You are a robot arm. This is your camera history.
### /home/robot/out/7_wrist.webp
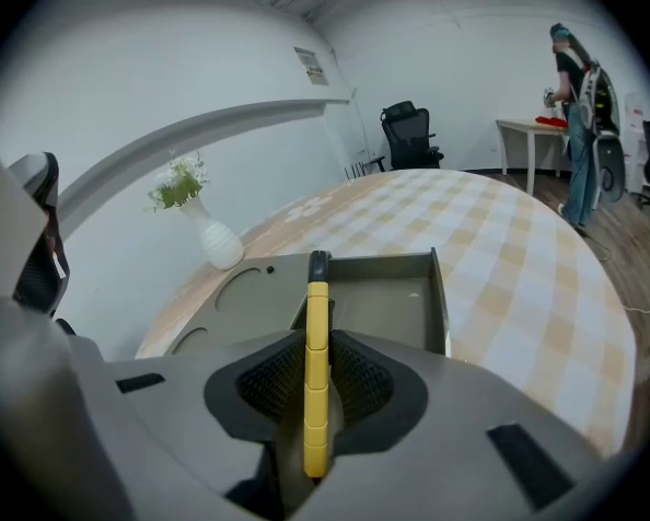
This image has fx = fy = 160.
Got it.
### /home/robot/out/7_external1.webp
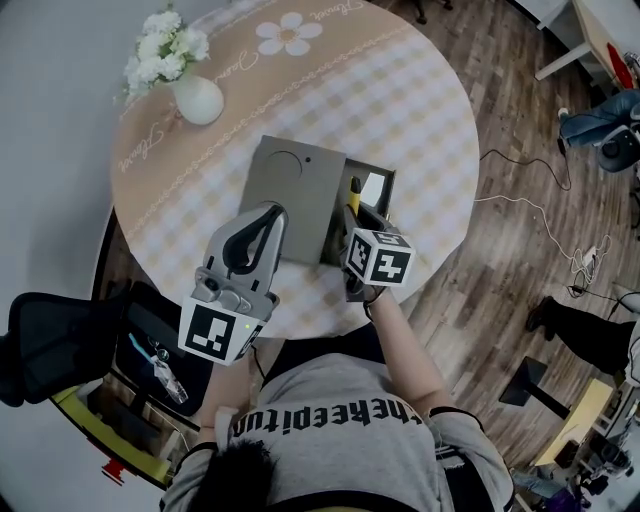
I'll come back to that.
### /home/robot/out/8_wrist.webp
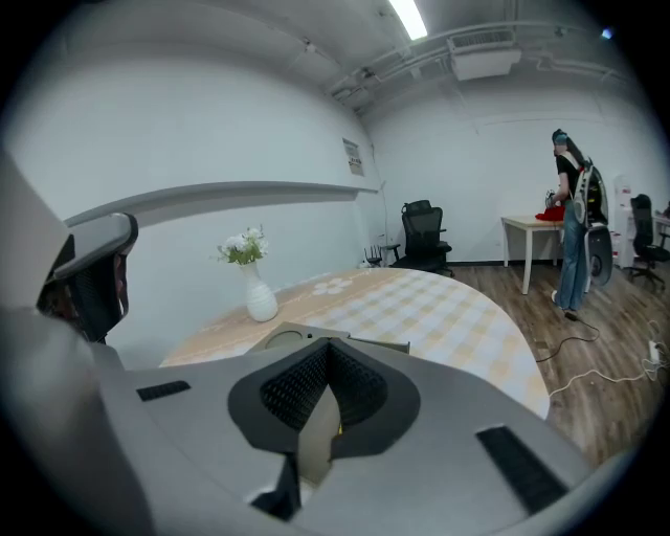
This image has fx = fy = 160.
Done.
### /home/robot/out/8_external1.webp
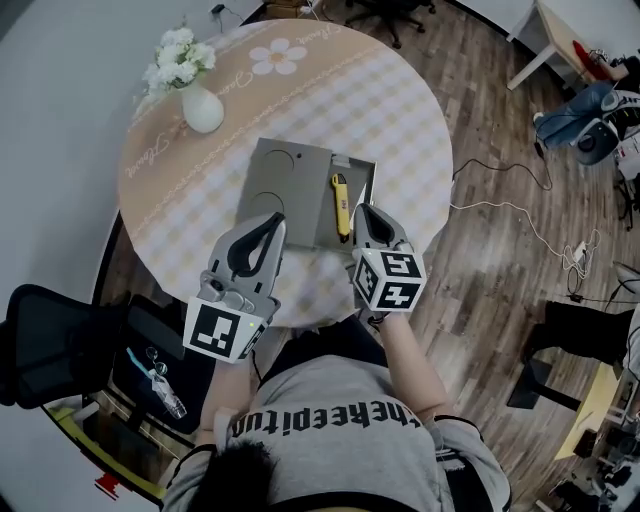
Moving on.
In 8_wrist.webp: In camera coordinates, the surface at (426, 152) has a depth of 2.014 meters.
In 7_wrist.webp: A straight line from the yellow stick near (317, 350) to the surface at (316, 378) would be 0.016 meters long.
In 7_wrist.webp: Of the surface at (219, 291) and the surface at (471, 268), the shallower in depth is the surface at (471, 268).
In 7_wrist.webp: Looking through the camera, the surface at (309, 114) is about 1.489 meters away.
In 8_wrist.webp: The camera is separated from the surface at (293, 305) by 0.591 meters.
